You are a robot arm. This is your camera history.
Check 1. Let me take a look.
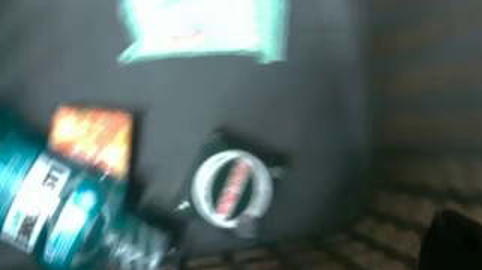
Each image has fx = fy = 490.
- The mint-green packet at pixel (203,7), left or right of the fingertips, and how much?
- 0.6 in right
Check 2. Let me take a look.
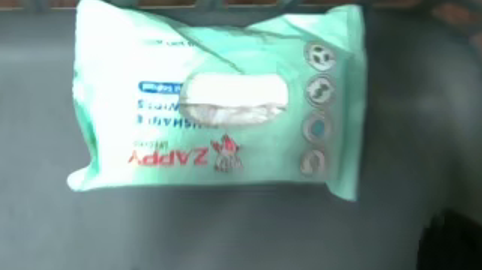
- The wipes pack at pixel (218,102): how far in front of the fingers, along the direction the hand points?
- about 4.1 in
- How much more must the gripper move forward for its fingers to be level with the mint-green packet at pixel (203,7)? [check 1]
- about 11.7 in
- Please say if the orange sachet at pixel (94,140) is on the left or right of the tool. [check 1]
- left
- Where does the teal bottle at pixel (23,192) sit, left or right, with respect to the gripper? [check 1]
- left
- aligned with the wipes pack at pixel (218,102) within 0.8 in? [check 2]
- no
